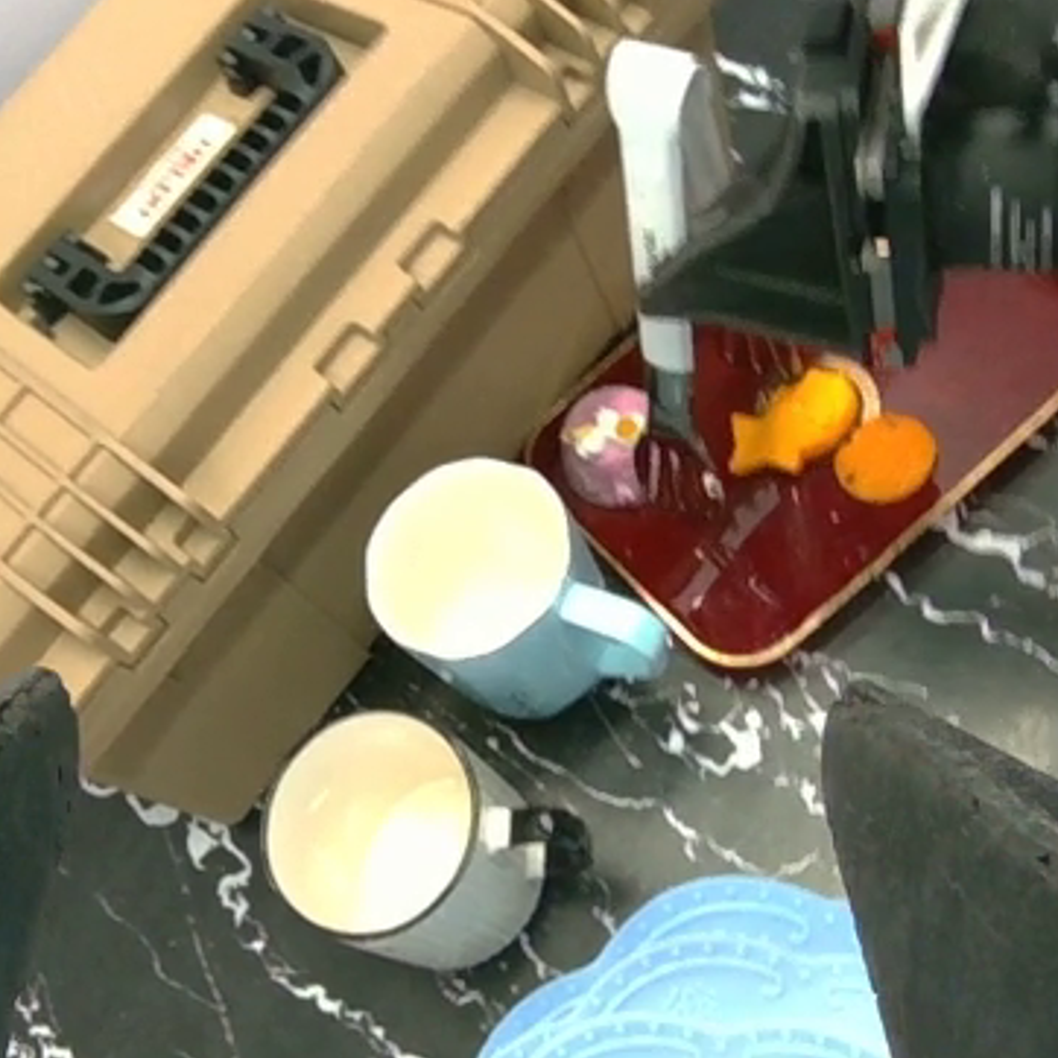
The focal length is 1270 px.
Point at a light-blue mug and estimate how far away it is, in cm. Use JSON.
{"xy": [492, 606], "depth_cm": 47.3}
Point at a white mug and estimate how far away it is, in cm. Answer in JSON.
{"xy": [407, 866], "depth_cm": 46.0}
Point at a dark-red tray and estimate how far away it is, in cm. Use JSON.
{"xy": [749, 562], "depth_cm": 55.8}
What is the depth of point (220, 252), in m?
0.446
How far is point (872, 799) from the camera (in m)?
0.131
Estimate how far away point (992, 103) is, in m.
0.340
